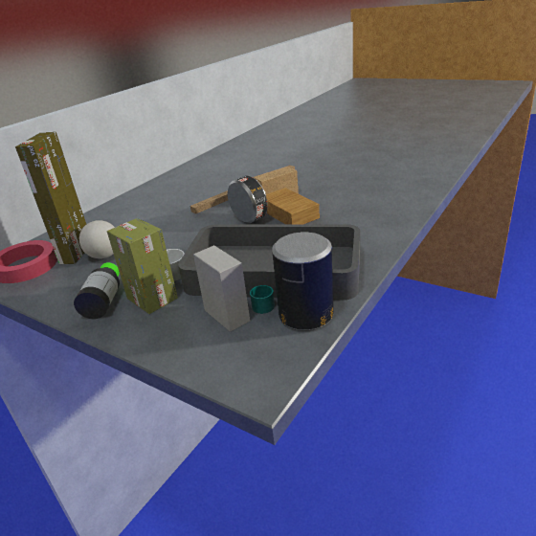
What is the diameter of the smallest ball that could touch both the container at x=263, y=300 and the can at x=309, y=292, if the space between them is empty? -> About 0.5in.
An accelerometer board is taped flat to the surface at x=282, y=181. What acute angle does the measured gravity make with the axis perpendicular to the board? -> About 89 degrees.
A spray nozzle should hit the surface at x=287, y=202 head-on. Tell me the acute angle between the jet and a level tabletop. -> About 90 degrees.
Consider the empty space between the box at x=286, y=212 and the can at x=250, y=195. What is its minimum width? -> About 0.6in.
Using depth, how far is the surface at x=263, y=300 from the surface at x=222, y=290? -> About 2.9in.
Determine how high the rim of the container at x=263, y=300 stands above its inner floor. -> About 0.9in.
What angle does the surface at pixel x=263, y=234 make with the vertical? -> About 0 degrees.
